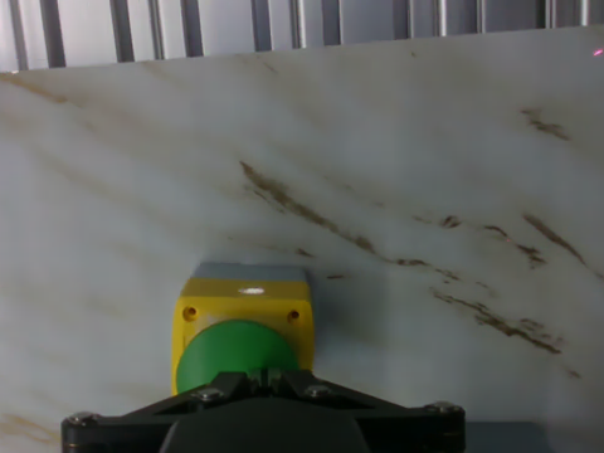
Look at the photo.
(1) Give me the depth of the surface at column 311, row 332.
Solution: 11.5 inches
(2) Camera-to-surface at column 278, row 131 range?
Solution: 13.2 inches
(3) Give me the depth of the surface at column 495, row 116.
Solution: 13.3 inches
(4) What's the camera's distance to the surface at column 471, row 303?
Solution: 14.2 inches
